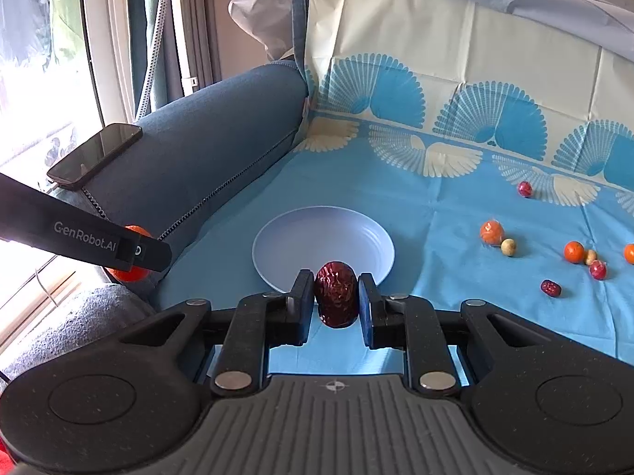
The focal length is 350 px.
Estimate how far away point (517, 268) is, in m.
0.471
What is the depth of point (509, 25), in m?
0.633
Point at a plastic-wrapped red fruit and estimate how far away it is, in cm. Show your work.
Location: (335, 284)
Edge pixels: (333, 261), (339, 328)
Size in the image = sqrt((339 - 333)^2 + (328 - 261)^2) = 67 px
Physical size: about 2.7 cm
Distance = focal length * physical size / size in the image = 350 * 2.7 / 67 = 14.1 cm
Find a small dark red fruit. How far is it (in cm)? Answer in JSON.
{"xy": [525, 190], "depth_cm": 61.7}
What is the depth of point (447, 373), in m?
0.059
